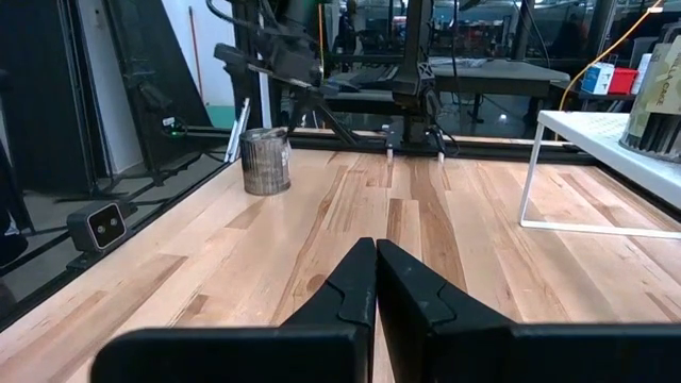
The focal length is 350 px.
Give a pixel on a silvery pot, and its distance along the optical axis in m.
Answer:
266,161, 0.541 m
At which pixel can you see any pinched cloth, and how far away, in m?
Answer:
I'd need a view that shows the pinched cloth, and this one doesn't.
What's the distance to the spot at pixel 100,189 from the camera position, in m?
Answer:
Depth: 2.662 m.
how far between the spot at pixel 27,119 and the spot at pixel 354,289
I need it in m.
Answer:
Just about 3.169 m.
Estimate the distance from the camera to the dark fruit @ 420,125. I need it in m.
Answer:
I don't see a dark fruit.
